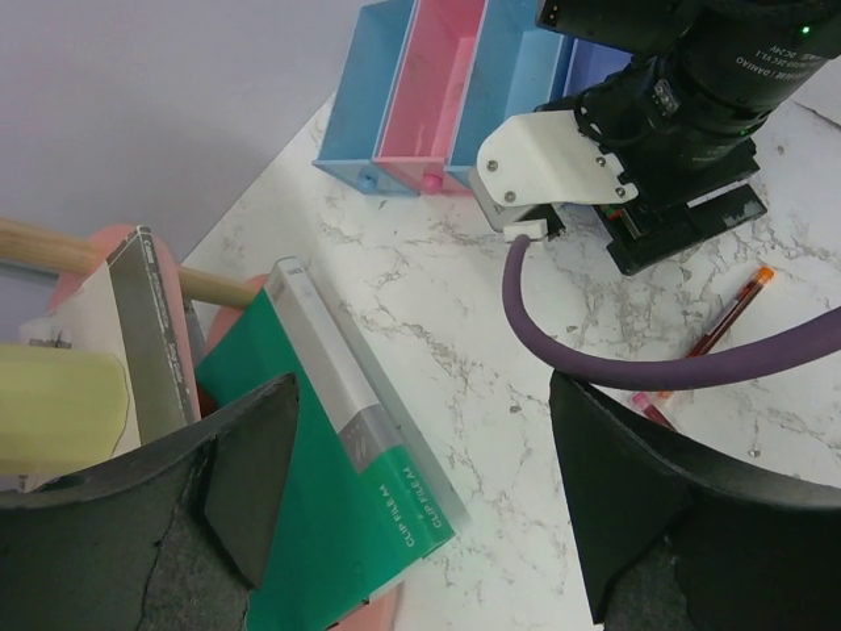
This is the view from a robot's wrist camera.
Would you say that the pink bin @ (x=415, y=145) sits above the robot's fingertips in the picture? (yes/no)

Yes.

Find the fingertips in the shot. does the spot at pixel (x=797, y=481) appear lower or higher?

Lower.

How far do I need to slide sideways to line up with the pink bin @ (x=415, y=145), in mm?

Left: 9 mm.

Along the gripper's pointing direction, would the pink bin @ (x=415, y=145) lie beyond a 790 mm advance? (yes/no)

No.

